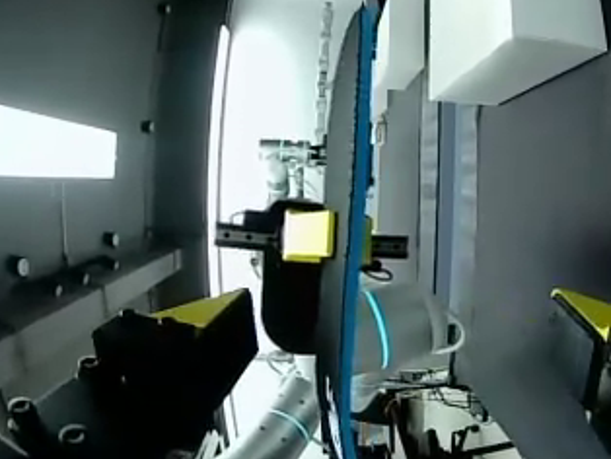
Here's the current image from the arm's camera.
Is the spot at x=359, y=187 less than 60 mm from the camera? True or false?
False.
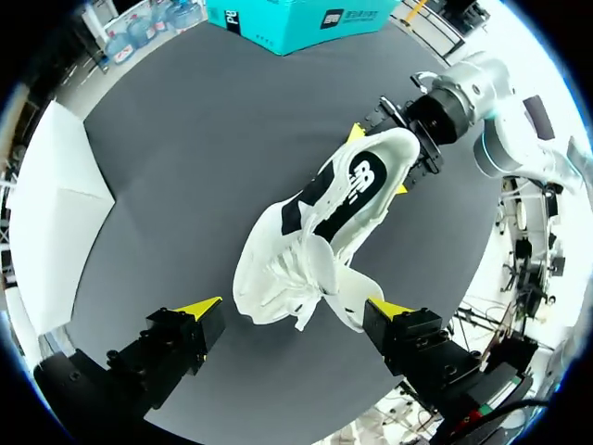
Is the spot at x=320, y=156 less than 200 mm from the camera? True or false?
False.
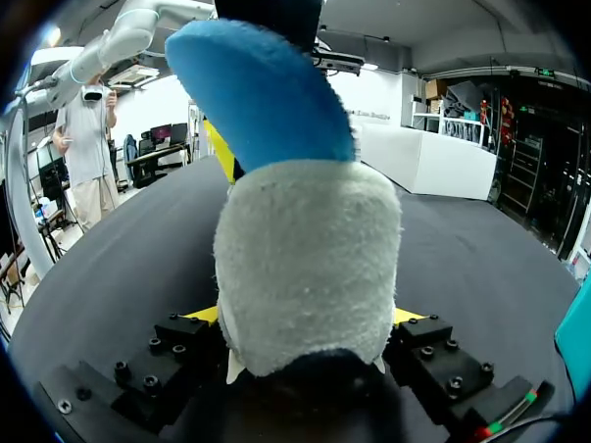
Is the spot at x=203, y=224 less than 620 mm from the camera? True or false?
True.
